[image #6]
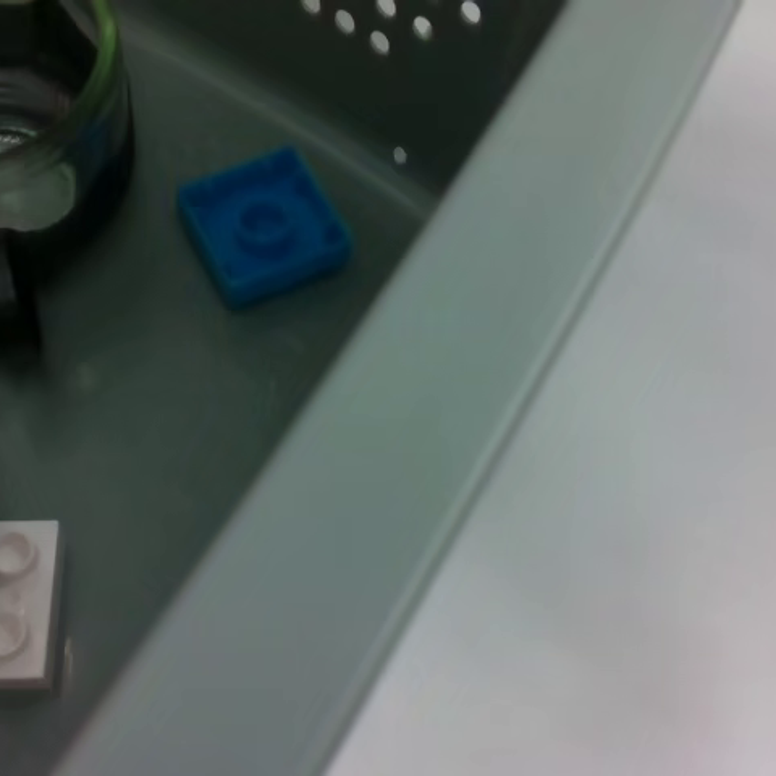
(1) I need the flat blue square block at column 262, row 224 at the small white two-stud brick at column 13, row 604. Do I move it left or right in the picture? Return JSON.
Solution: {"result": "left"}
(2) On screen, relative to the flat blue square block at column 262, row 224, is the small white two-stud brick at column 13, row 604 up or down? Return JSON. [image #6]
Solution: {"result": "down"}
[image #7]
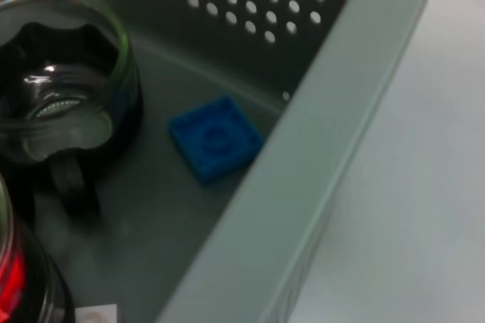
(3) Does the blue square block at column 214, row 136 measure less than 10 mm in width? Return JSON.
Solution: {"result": false}
